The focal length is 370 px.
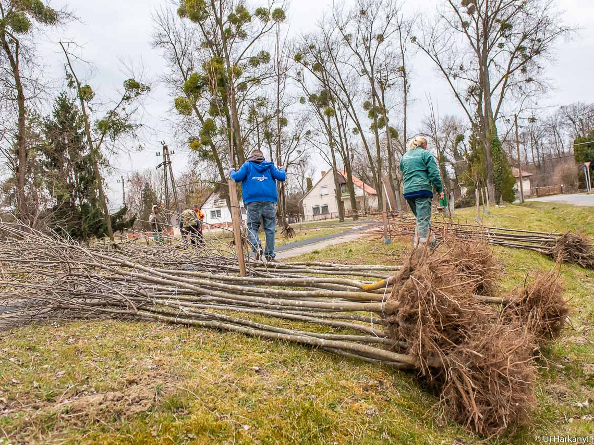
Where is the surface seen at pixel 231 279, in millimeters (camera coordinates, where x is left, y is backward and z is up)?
(738, -4157, -638)

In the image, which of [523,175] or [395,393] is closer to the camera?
[395,393]

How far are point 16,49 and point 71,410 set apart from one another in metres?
14.6

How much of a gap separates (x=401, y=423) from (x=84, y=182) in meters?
22.7

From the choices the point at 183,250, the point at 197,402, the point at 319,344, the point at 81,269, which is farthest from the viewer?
the point at 183,250

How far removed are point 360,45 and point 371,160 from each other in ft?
25.2

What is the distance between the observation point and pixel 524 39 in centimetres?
2347

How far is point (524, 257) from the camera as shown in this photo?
724 cm

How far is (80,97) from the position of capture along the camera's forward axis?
52.3 ft

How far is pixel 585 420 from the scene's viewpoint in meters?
2.72

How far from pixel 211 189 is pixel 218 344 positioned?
1964 cm

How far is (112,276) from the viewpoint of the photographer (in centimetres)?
437

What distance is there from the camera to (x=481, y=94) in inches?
1001

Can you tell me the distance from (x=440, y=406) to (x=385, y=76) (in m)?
26.3

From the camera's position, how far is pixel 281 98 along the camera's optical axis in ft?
69.1

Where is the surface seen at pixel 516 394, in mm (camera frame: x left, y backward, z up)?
(-1474, -2551, -1162)

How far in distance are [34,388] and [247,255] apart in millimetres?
2636

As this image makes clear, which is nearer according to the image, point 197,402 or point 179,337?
point 197,402

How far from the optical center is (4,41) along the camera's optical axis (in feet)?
38.9

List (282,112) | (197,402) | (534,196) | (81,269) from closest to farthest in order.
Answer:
(197,402)
(81,269)
(282,112)
(534,196)

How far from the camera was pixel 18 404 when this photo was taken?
2053mm

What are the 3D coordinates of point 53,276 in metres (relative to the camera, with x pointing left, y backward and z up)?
(2.79, -4.17, -0.62)

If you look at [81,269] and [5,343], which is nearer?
[5,343]
